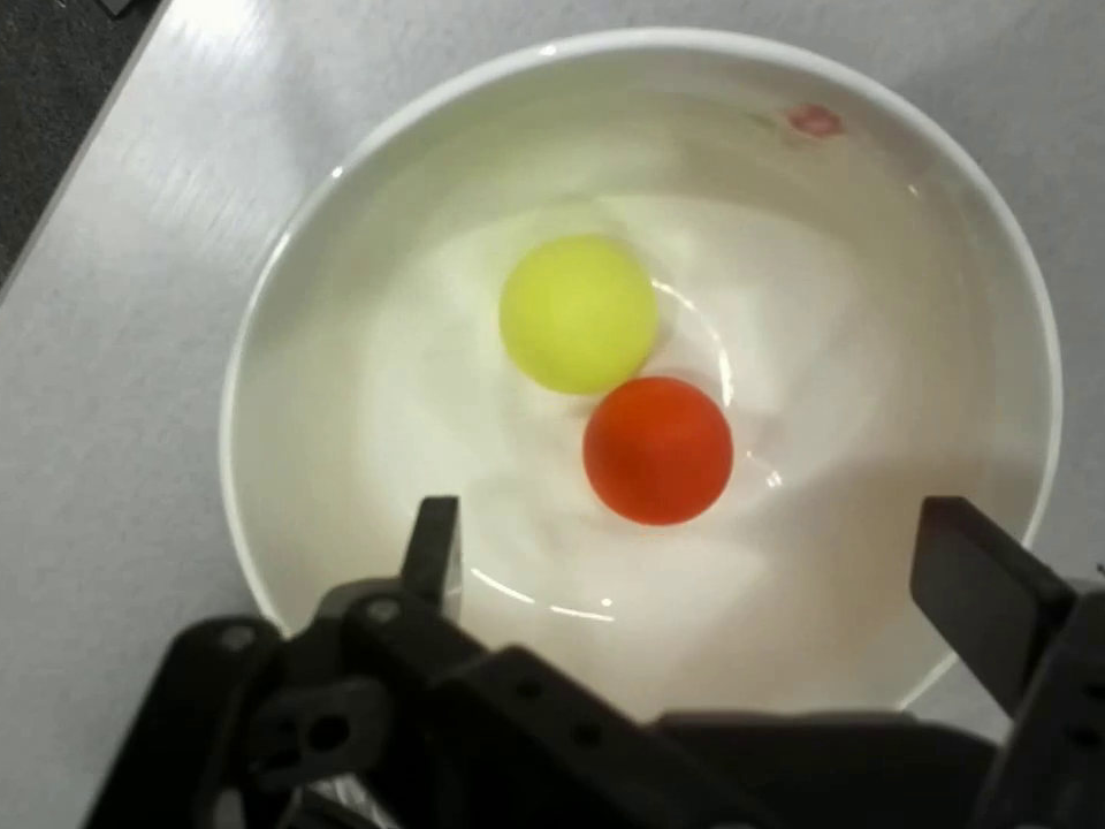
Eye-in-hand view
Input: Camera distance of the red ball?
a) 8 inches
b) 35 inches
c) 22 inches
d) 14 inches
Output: a) 8 inches
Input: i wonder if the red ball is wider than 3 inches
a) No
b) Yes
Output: a) No
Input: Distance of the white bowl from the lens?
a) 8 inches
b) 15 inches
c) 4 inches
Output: a) 8 inches
